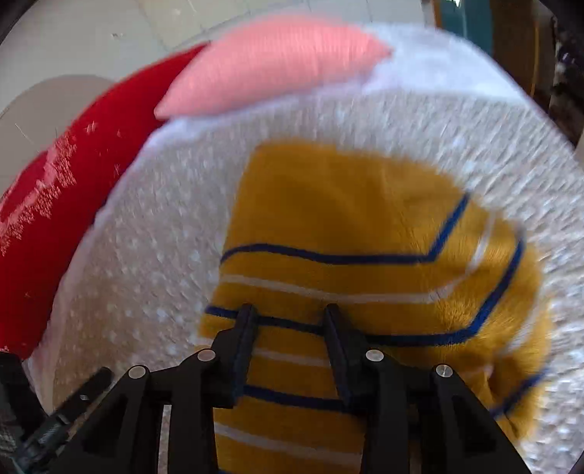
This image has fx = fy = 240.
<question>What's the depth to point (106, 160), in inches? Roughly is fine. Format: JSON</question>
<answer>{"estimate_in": 15}</answer>
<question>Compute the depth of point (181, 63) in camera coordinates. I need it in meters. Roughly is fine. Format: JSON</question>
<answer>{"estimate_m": 0.59}</answer>
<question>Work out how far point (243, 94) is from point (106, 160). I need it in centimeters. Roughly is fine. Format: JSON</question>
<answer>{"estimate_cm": 34}</answer>
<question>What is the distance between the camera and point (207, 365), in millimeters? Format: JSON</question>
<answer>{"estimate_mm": 70}</answer>
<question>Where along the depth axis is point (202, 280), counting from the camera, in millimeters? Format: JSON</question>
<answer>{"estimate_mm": 211}</answer>
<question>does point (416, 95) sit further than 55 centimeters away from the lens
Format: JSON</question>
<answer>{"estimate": false}</answer>
